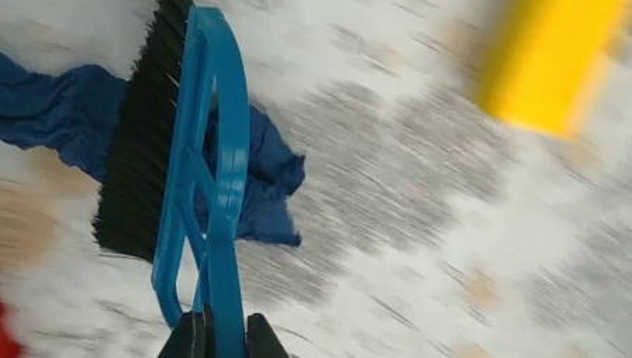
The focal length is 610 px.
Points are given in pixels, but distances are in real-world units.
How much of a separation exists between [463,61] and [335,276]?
91 millimetres

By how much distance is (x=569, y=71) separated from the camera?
19.2 cm

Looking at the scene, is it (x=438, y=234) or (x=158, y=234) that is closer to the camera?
(x=158, y=234)

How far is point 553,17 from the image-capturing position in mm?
186

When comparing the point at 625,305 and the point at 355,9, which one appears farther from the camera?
the point at 625,305

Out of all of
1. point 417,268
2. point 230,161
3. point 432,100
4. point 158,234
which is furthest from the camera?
point 417,268

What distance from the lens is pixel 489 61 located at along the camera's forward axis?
8.29 inches

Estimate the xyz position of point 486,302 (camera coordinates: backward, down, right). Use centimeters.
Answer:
(-25.0, 5.0, 6.8)

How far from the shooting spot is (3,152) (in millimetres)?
211

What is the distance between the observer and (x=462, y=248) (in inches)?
9.45

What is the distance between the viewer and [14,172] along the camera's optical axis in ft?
0.70

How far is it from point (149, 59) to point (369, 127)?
79mm

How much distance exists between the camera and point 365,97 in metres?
0.22

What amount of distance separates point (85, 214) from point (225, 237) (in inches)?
4.09

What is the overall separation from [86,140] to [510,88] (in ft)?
0.46

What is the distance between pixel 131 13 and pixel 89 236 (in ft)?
0.28

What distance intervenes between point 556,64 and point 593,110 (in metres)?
0.04

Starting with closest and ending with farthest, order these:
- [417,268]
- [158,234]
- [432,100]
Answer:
[158,234] → [432,100] → [417,268]

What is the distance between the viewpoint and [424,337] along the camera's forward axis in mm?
254

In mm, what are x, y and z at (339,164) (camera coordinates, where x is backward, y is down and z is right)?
(-224, -5, 8)

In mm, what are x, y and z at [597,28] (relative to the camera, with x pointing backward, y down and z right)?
(-188, -42, 79)

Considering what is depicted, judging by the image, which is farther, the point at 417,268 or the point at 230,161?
the point at 417,268

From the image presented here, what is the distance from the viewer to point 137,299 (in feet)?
0.78
